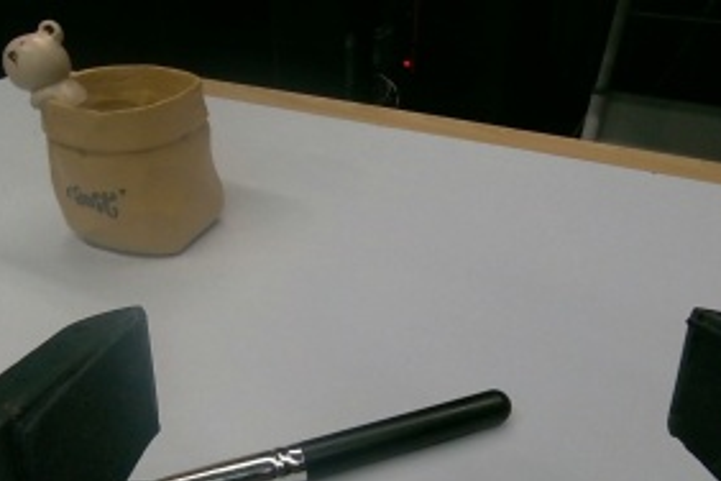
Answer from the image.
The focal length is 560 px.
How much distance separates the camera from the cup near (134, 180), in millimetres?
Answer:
That's 259 millimetres.
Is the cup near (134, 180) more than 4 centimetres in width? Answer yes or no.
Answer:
yes
